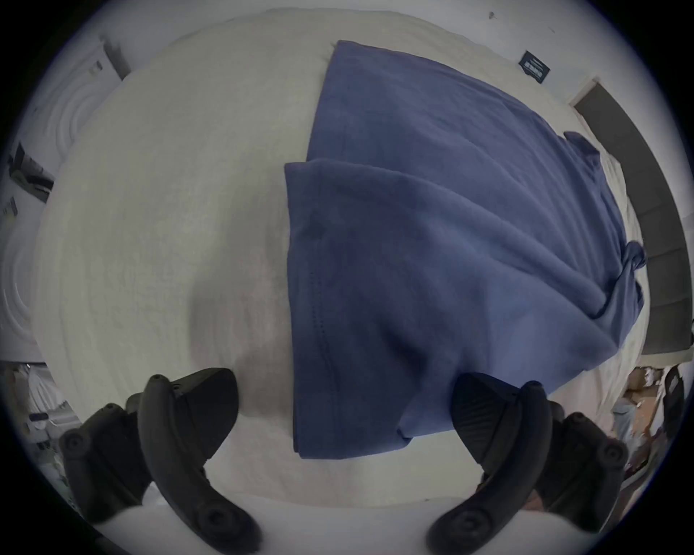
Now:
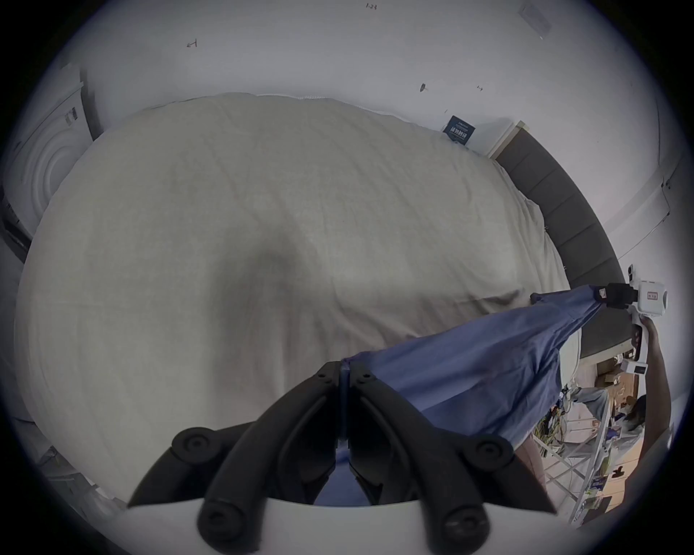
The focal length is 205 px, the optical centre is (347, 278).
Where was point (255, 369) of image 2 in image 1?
[260, 227]
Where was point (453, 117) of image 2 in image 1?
[527, 52]
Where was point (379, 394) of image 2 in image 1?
on the gripper
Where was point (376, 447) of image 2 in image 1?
on the gripper
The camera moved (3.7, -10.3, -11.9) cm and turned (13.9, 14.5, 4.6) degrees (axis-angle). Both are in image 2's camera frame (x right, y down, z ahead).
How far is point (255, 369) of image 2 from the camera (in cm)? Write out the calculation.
Same point in image 1: (260, 227)
Lens distortion: too large to triangulate
Depth ≈ 20.3 cm
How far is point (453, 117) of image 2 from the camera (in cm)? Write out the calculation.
Same point in image 1: (527, 52)
Lens distortion: too large to triangulate
Depth ≈ 73.4 cm
